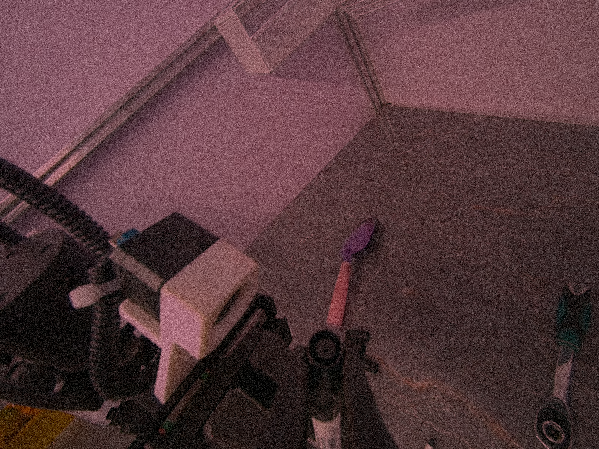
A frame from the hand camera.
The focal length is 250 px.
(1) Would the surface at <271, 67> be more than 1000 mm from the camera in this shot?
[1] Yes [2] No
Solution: [2]
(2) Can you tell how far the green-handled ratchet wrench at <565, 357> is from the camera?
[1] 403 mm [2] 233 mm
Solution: [2]
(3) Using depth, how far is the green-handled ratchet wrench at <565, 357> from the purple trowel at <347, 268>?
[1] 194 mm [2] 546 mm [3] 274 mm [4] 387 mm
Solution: [3]
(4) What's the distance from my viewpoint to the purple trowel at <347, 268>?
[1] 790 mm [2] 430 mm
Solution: [2]
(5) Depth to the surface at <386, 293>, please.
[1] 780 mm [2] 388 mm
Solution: [2]
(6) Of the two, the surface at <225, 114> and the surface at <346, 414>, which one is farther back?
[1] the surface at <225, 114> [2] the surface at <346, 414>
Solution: [1]
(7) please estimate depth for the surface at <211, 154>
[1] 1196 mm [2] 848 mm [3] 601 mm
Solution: [3]
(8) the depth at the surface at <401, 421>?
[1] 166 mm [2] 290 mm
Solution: [2]
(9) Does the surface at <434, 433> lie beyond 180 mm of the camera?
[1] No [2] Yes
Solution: [2]
